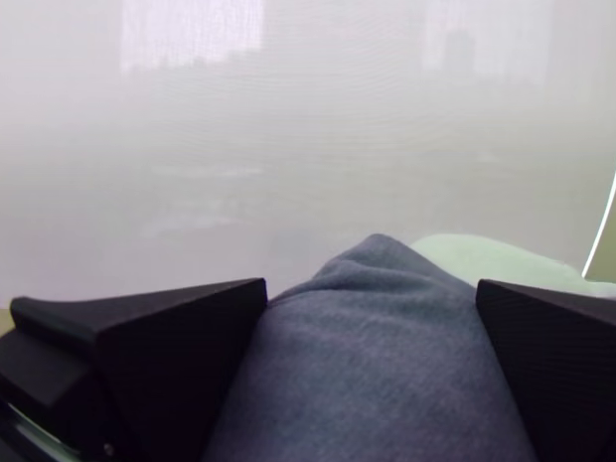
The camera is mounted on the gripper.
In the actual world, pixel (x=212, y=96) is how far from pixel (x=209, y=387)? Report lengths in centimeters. Around 30.3 centimeters
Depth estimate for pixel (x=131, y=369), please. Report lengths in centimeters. Around 5.3 centimeters
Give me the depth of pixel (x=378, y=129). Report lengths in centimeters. Around 34.7 centimeters
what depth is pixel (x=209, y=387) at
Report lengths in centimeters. Around 7.5 centimeters
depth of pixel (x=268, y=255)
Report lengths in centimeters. Around 40.5 centimeters
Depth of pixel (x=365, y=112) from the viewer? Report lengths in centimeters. Around 33.7 centimeters
